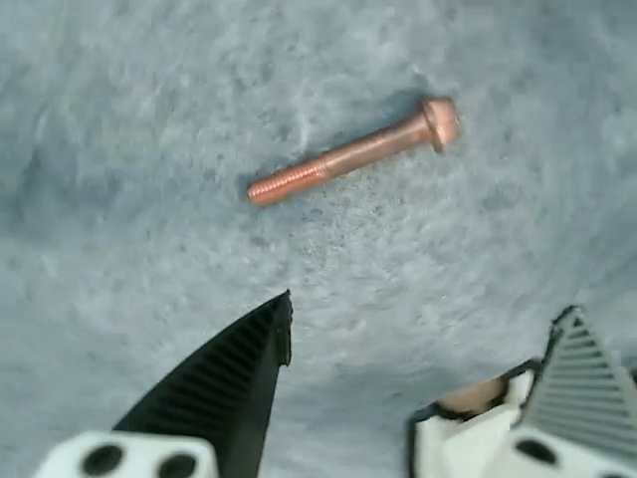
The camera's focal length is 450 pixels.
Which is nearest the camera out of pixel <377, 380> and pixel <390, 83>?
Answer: Of the two, pixel <377, 380> and pixel <390, 83>, the one nearest the camera is pixel <390, 83>.
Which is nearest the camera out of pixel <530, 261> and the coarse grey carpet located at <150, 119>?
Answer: Of the two, pixel <530, 261> and the coarse grey carpet located at <150, 119>, the one nearest the camera is the coarse grey carpet located at <150, 119>.
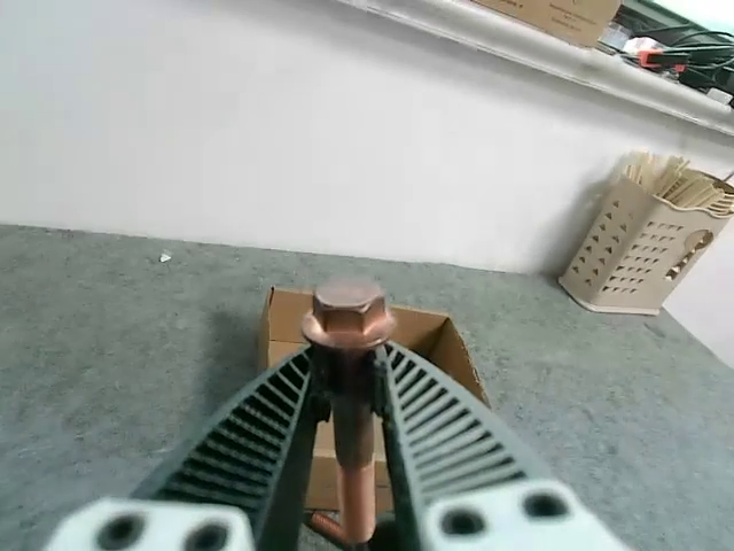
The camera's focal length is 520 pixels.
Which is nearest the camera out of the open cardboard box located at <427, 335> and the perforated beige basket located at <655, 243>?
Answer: Of the two, the open cardboard box located at <427, 335> and the perforated beige basket located at <655, 243>, the one nearest the camera is the open cardboard box.
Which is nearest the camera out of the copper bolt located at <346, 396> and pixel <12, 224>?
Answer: Of the two, the copper bolt located at <346, 396> and pixel <12, 224>, the one nearest the camera is the copper bolt located at <346, 396>.
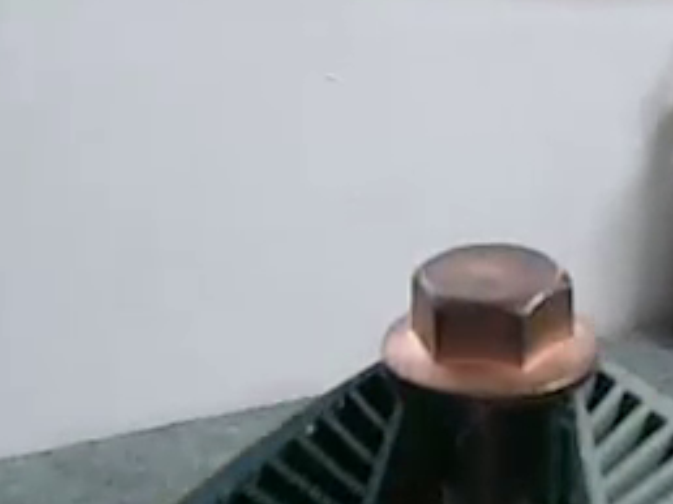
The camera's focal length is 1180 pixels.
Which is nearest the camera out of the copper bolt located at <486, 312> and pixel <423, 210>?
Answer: Of the two, the copper bolt located at <486, 312> and pixel <423, 210>, the one nearest the camera is the copper bolt located at <486, 312>.
